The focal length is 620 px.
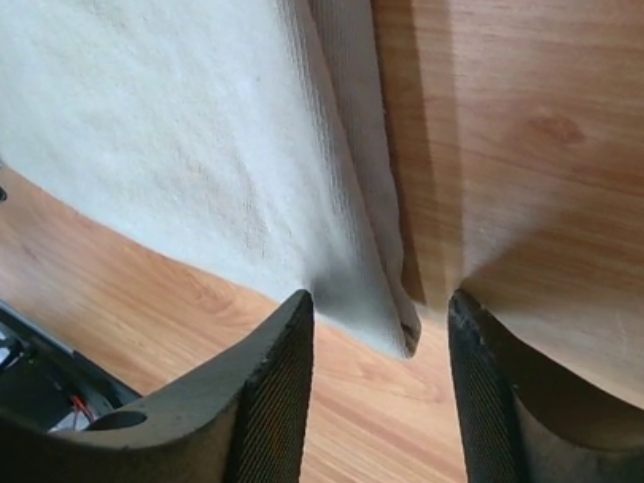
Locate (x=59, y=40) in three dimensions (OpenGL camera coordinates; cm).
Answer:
(-6.9, 5.4, -16.9)

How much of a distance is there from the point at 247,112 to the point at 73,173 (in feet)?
0.362

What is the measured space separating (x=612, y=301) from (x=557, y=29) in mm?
55

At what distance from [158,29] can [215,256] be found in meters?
0.068

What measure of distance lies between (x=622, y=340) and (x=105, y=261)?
25.3 cm

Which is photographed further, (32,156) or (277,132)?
(32,156)

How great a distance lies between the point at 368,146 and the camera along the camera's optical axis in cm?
12.4

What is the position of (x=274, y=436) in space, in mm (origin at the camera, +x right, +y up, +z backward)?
(-7, -31, -99)

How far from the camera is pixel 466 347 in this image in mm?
118

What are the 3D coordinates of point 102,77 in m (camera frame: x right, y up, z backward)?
(-0.056, 0.043, -0.164)

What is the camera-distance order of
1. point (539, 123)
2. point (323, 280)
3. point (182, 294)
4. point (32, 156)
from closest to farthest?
point (539, 123) → point (323, 280) → point (32, 156) → point (182, 294)

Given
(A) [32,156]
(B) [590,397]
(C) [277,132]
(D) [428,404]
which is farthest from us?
(A) [32,156]

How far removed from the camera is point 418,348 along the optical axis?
0.568ft

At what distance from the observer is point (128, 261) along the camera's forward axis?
0.289 meters

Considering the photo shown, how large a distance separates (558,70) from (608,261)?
38 millimetres

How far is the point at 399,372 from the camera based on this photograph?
0.618ft

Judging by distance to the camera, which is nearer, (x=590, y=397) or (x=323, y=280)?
(x=590, y=397)

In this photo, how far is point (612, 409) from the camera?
76 millimetres

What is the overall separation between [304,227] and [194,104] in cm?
3.8

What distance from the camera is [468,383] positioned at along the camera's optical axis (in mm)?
115

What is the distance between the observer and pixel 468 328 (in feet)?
0.389

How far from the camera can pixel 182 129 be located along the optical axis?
153 millimetres

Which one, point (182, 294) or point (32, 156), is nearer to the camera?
point (32, 156)
